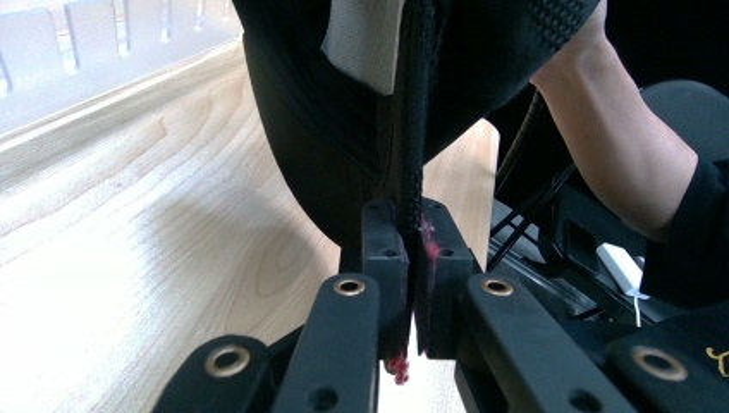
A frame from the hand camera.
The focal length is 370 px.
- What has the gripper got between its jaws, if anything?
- The edge of a black fabric item
- What's the camera depth reading for the surface at (155, 57)? In mm, please. Tell me briefly.
- 277 millimetres.
- Depth to the pale label at pixel (367, 42), please. In mm, please. Tell me briefly.
- 97 millimetres.
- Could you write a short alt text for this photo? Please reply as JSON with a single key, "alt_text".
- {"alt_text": "Dark gripper jaws and a black fabric item above a light wooden surface, with a person's arm at the right"}
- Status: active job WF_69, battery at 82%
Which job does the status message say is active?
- The active job is WF_69.
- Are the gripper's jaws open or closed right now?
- Nearly closed
